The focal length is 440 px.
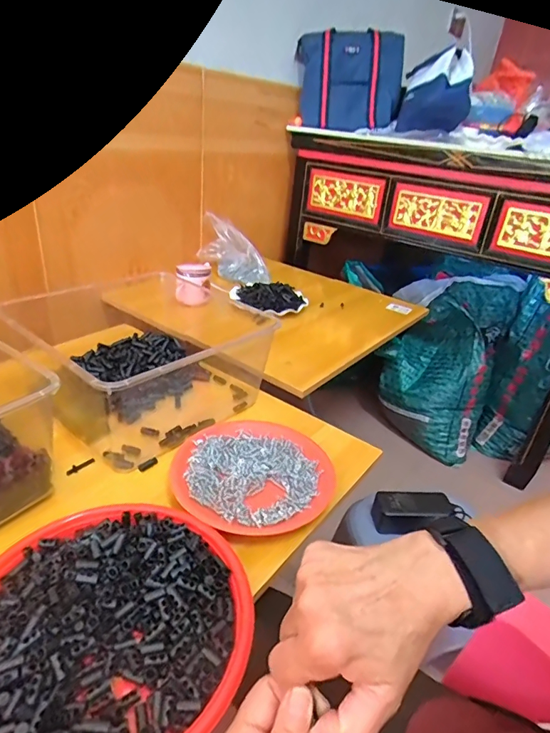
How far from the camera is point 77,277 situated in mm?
986

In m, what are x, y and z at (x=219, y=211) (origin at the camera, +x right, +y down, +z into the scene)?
(-0.181, -0.502, 1.426)

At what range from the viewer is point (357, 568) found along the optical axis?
0.278 meters

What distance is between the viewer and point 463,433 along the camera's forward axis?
1.425 m

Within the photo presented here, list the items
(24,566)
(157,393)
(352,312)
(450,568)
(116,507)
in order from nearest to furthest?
(450,568), (24,566), (116,507), (157,393), (352,312)

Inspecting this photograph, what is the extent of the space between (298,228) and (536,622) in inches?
51.27

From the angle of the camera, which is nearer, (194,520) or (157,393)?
(194,520)

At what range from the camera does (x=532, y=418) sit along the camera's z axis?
139.7 centimetres

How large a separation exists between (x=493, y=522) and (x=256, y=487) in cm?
30.6

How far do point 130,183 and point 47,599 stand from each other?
0.908 m

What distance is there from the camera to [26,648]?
13.30 inches

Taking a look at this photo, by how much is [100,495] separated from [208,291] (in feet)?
1.931

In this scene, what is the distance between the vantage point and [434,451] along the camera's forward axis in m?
1.415

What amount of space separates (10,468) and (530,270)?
3.970ft

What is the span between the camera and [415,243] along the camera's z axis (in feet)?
4.199

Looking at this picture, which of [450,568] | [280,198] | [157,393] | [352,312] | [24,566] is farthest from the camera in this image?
[280,198]

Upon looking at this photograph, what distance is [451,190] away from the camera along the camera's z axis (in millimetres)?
1137

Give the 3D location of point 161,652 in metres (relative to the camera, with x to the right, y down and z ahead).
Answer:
(-0.091, 0.229, 0.352)

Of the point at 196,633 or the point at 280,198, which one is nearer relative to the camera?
the point at 196,633

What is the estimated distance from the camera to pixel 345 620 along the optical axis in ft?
0.810

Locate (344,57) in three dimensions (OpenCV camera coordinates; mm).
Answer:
(190, -848, 1207)

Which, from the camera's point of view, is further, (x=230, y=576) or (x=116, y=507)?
(x=116, y=507)

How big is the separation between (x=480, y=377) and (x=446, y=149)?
0.670 m
